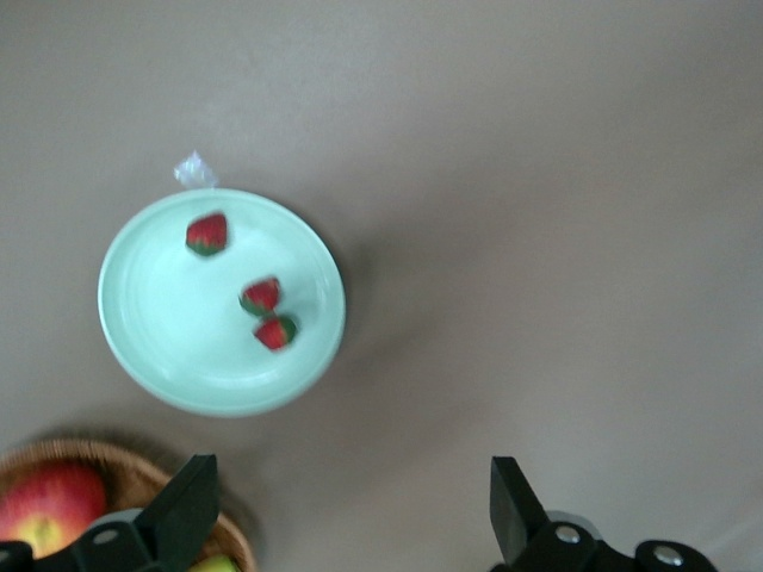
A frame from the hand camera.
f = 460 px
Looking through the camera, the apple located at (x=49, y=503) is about 371 mm away.
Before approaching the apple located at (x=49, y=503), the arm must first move 262 mm to the left and 128 mm down.
